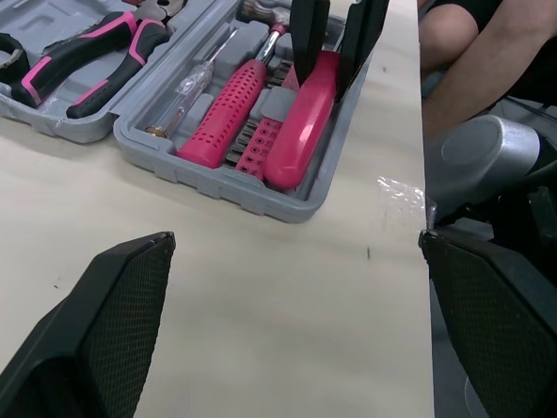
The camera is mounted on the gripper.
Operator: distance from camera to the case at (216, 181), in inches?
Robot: 6.9 inches
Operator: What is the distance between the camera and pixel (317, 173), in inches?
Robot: 7.5 inches
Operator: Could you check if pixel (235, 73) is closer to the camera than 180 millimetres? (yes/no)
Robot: No
